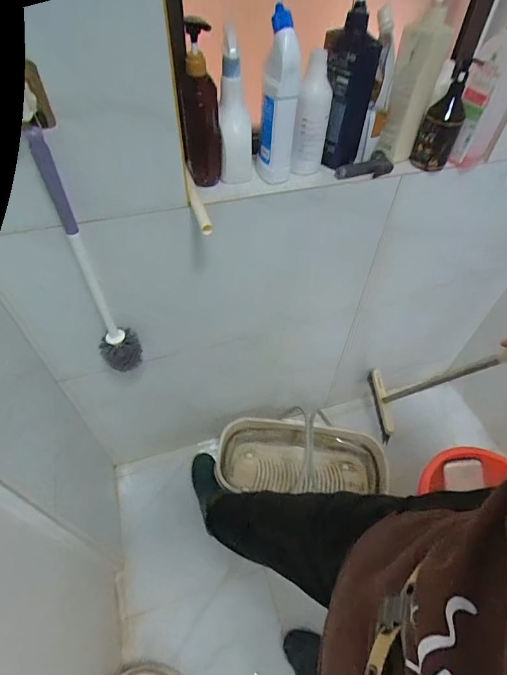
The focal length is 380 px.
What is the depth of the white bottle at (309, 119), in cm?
70.4
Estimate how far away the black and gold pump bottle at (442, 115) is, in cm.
77.6
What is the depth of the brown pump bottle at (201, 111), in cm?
63.7
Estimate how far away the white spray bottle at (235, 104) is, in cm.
66.7
